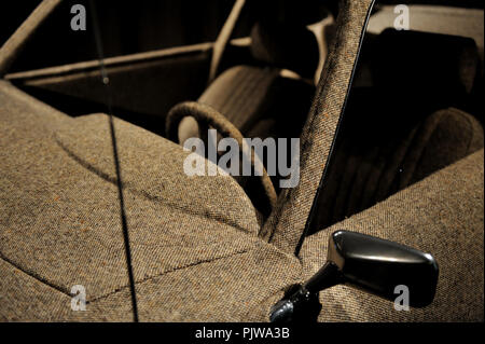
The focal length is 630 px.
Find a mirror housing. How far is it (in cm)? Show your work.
Location: (362, 274)
Endpoints: (272, 308), (435, 261)
Apparent span = √((435 − 272)² + (308 − 261)²) = 170 px
Physical span ≈ 24.8 cm
Distance from the camera = focal length × physical span / apparent span = 630 × 24.8 / 170 = 91.9 cm
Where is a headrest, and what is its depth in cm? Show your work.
Location: (425, 65)
Endpoints: (372, 57), (477, 71)
Apparent span = √((477 − 372)² + (71 − 57)²) = 106 px
Physical span ≈ 25.0 cm
Distance from the camera = focal length × physical span / apparent span = 630 × 25.0 / 106 = 148.6 cm
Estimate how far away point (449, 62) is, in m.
1.434
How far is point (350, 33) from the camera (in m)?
1.080
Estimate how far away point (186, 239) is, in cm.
103.0
